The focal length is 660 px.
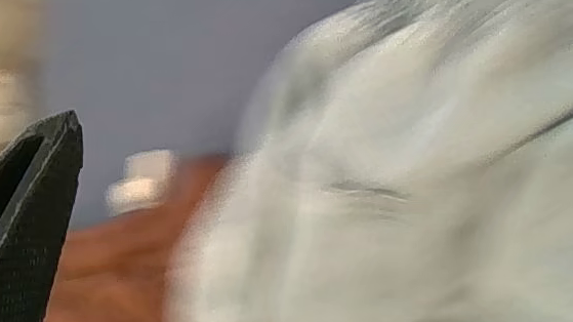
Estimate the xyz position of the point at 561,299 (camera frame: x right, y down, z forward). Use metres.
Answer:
(0.134, 0.068, 0.326)

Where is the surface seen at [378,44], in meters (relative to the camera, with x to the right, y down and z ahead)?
(0.053, -0.067, 0.378)

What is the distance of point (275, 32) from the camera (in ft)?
1.66

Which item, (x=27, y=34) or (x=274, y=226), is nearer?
(x=274, y=226)

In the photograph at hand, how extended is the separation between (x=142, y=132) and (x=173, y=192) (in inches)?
3.59

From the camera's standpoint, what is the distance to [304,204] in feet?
1.28

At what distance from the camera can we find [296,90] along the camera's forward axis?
426 mm

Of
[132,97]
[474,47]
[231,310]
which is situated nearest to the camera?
[474,47]

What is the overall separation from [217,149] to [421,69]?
203 millimetres

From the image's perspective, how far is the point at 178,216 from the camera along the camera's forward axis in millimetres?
494

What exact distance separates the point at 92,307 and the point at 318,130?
25.4 cm

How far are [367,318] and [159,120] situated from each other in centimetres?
26.3

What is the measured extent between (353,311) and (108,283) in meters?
0.22

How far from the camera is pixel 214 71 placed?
533 millimetres

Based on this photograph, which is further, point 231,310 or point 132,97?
point 132,97

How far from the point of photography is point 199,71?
0.54 metres

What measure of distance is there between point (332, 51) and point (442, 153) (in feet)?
0.32

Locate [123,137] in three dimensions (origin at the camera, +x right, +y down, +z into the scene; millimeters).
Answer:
(-144, -21, 581)

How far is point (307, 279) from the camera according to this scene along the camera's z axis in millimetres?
388

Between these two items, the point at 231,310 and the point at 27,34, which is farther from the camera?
the point at 27,34

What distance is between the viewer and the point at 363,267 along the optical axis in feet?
1.25

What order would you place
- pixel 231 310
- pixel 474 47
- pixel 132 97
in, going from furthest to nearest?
pixel 132 97
pixel 231 310
pixel 474 47

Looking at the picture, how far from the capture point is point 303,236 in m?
0.39
